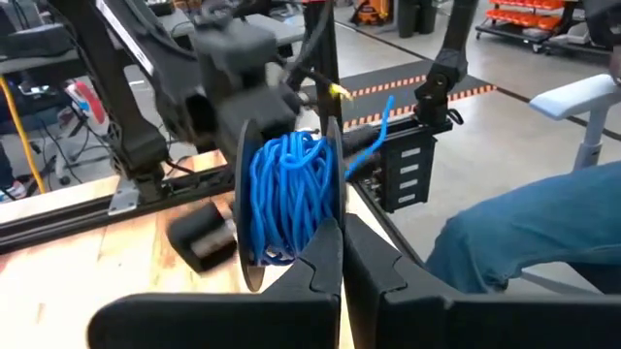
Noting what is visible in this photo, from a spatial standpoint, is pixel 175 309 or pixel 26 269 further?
pixel 26 269

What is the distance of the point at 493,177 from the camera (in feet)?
5.61

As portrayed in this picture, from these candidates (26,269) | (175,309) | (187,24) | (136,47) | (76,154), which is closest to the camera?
(175,309)

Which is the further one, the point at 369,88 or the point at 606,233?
the point at 369,88

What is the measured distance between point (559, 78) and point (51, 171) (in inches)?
153.88

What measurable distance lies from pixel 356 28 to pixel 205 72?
489.3 cm

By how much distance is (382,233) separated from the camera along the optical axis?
1.608 feet

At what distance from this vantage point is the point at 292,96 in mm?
235

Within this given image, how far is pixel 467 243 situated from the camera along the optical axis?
564 mm

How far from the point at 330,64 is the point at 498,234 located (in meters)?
0.43

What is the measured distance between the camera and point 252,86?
10.18 inches

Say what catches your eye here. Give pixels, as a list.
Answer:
- blue cord (286, 198)

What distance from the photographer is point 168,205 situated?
1.965ft

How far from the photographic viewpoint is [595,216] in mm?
580

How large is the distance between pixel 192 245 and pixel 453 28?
2.067ft

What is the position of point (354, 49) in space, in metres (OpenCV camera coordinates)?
(0.515, -1.583, 3.887)

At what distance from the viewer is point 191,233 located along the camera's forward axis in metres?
0.22

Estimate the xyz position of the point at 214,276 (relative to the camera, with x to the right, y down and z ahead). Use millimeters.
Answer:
(-145, 147, 465)
